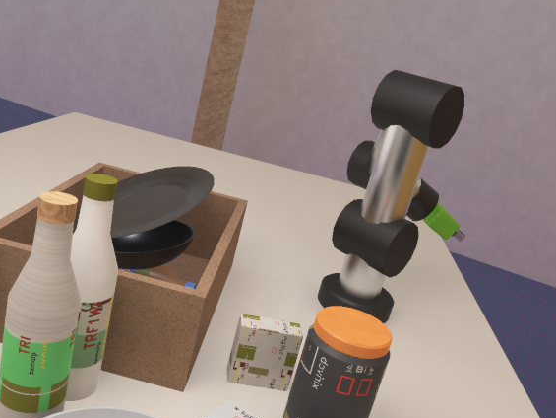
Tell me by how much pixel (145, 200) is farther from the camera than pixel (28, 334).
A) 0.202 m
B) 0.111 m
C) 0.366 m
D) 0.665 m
C
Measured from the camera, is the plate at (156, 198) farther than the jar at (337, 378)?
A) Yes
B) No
A
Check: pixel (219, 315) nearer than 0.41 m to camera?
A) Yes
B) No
B
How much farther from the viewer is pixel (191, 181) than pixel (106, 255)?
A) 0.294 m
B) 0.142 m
A
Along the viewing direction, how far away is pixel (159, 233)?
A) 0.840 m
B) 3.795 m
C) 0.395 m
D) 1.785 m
A
